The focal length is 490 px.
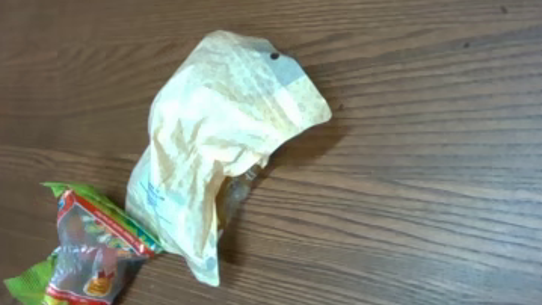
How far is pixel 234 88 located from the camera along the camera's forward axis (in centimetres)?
37.8

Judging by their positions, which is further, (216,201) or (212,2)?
(212,2)

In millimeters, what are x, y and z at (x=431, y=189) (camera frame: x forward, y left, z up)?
(348, -116, -27)

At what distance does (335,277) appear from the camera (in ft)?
1.210

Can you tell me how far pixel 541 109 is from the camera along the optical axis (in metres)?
0.323

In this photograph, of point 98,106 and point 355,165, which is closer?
point 355,165

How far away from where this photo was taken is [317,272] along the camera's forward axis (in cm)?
37.7

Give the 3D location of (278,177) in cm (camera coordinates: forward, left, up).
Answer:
(41.3, -0.7, -2.1)

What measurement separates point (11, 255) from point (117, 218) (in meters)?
0.204

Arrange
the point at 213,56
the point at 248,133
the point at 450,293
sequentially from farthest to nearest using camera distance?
the point at 213,56
the point at 248,133
the point at 450,293

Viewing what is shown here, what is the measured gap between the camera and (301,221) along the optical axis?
0.393 m

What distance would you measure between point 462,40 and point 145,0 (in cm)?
34.6

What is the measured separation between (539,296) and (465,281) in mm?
45

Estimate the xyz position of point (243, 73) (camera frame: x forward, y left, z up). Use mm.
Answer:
(382, 21, 61)

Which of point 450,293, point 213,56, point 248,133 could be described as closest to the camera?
point 450,293

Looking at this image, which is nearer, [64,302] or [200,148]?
[200,148]

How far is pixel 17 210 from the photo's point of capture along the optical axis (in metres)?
0.574

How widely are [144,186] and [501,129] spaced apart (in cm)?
29.6

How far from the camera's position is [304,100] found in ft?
1.191

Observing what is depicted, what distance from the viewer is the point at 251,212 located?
41.8cm

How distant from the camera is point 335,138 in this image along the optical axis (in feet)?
1.294

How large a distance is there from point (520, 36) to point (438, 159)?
0.342 feet

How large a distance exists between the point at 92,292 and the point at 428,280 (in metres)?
0.276
